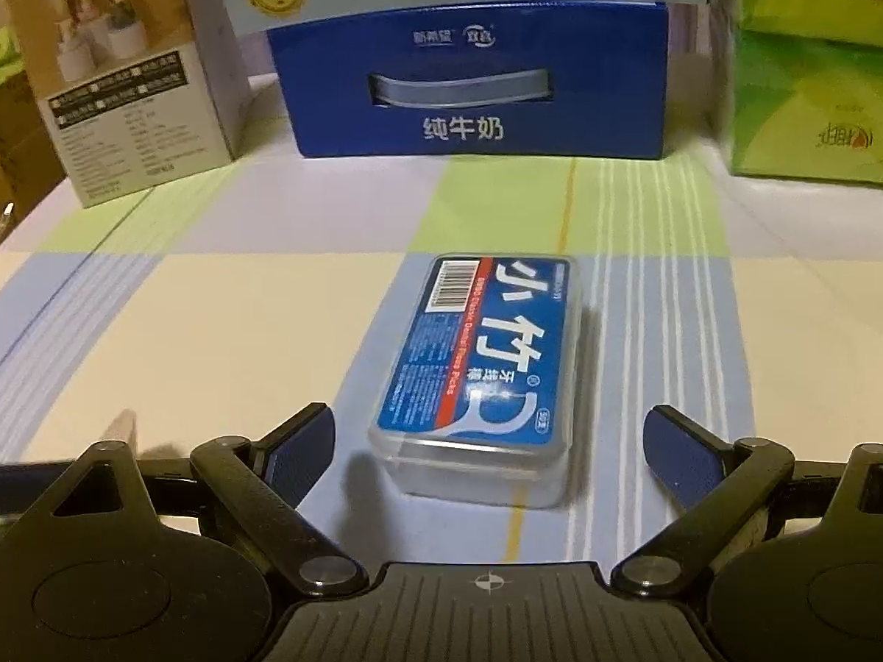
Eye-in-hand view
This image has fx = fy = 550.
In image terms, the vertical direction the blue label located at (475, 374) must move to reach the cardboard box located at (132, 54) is up.
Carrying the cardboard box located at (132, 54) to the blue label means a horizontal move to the right in the frame.
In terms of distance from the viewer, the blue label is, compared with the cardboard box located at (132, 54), closer.
